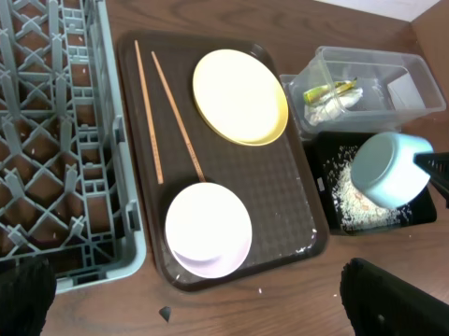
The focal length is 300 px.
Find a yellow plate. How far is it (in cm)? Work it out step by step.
Pixel: (238, 90)
Endpoints: (201, 59), (278, 136)
Size in the image = sqrt((278 - 201)^2 + (136 - 59)^2) = 109 px
Actual size ≈ 18.7 cm
Depth = focal length * actual size / size in the image = 300 * 18.7 / 109 = 51.5 cm
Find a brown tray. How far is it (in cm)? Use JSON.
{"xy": [263, 173], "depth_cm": 50.6}
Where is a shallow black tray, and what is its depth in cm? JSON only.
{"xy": [321, 148], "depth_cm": 57.4}
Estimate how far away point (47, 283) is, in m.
0.09
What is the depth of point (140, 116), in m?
0.45
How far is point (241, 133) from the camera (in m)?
0.51
